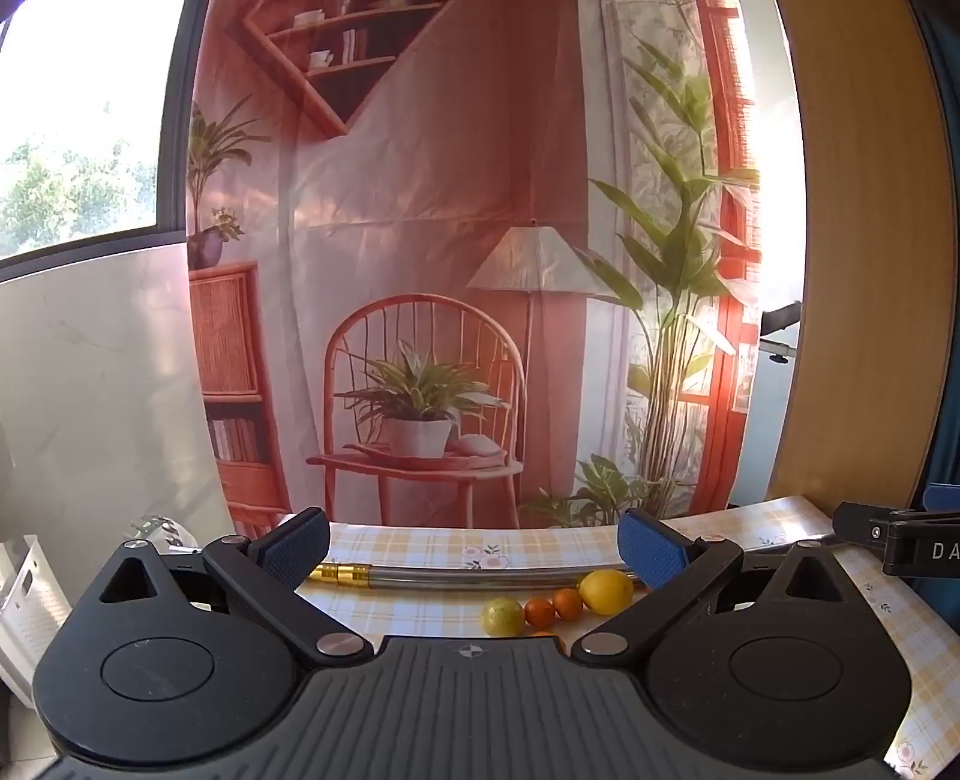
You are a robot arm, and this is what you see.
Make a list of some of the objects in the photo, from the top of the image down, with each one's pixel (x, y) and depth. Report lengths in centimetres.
- printed backdrop curtain: [554, 199]; 75.2 cm
- yellow lemon: [606, 592]; 45.1 cm
- small orange fruit: [567, 603]; 45.7 cm
- small orange fruit: [539, 612]; 45.1 cm
- yellow lemon: [503, 617]; 43.3 cm

